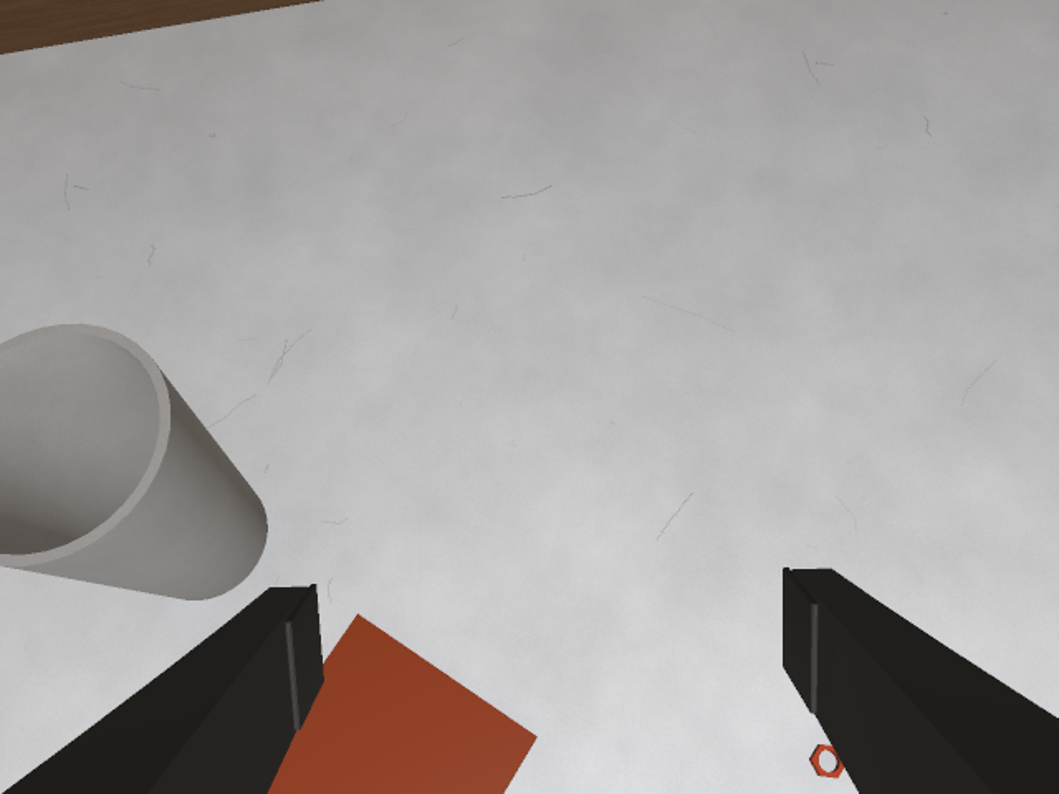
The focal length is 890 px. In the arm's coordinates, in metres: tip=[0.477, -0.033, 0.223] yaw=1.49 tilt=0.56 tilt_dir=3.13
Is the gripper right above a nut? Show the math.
Nut: pixel (818, 766)
Going straight down, the gripper lands at: (574, 700)
Error right in the picture: about 0.078 m
Error up in the picture: about -0.023 m
Picture right, in the arm's axes = (cos(yaw), sin(yaw)) = (cos(1.49), sin(1.49)) = (0.081, 0.997)
Picture up, in the arm's axes = (-sin(yaw), cos(yaw)) = (-0.997, 0.081)
Move = error right * picture right + error up * picture up = 0.078 * (0.081, 0.997) + (-0.023) * (-0.997, 0.081) = (0.029, 0.076) m
Target = tip + move = (0.477, -0.033) + (0.029, 0.076) = (0.506, 0.043) m
Length of the move = sqrt(0.029^2 + 0.076^2) = 0.081 m
Lined up (within 0.02 m)? 0.081 >= 0.02, so no
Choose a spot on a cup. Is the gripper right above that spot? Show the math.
Cup: pixel (96, 459)
Going straight down, the gripper lands at: (574, 700)
Error right in the picture: about -0.158 m
Error up in the picture: about 0.081 m
Picture right, in the arm's axes = (cos(yaw), sin(yaw)) = (cos(1.49), sin(1.49)) = (0.081, 0.997)
Picture up, in the arm's axes = (-sin(yaw), cos(yaw)) = (-0.997, 0.081)
Move = error right * picture right + error up * picture up = -0.158 * (0.081, 0.997) + 0.081 * (-0.997, 0.081) = (-0.094, -0.151) m
Target = tip + move = (0.477, -0.033) + (-0.094, -0.151) = (0.383, -0.184) m
Length of the move = sqrt((-0.094)^2 + (-0.151)^2) = 0.178 m
Lined up (within 0.02 m)? 0.178 >= 0.02, so no
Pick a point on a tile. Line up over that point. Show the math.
Tile: pixel (397, 728)
Going straight down, the gripper lands at: (574, 700)
Error right in the picture: about -0.061 m
Error up in the picture: about -0.007 m
Picture right, in the arm's axes = (cos(yaw), sin(yaw)) = (cos(1.49), sin(1.49)) = (0.081, 0.997)
Picture up, in the arm's axes = (-sin(yaw), cos(yaw)) = (-0.997, 0.081)
Move = error right * picture right + error up * picture up = -0.061 * (0.081, 0.997) + (-0.007) * (-0.997, 0.081) = (0.002, -0.061) m
Target = tip + move = (0.477, -0.033) + (0.002, -0.061) = (0.479, -0.094) m
Length of the move = sqrt(0.002^2 + (-0.061)^2) = 0.061 m
Lined up to begin with (within 0.02 m)? 0.061 >= 0.02, so no
